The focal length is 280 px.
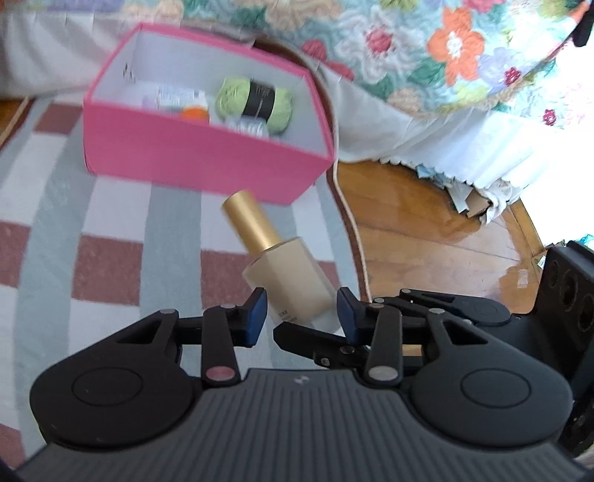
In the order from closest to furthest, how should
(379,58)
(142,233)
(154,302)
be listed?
(154,302)
(142,233)
(379,58)

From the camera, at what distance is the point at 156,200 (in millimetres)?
286

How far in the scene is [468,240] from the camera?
75.8 cm

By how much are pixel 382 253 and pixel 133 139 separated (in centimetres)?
41.2

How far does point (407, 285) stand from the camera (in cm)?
46.6

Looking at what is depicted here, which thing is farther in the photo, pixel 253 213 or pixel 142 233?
pixel 142 233

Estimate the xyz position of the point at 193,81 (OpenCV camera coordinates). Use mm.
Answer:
(-170, -237, 374)

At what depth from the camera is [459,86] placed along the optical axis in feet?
1.308

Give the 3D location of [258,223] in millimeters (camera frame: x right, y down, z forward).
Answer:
(-25, -4, 168)

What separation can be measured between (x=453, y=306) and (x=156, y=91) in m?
0.465

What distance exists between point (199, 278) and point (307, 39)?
1.250ft

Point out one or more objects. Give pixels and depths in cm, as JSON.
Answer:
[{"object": "pink box", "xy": [193, 163], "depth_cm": 27.9}, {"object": "wooden floor", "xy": [427, 237], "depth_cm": 59.5}, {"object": "bottle", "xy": [293, 282], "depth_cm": 15.5}, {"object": "green yarn ball", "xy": [254, 98], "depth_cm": 36.5}]

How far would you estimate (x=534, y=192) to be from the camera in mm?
1561

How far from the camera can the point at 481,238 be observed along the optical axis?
2.804 feet

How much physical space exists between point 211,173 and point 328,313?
218 millimetres

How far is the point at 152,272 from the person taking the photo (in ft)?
0.805

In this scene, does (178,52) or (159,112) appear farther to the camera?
(178,52)

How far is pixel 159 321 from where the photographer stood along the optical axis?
8.4 cm
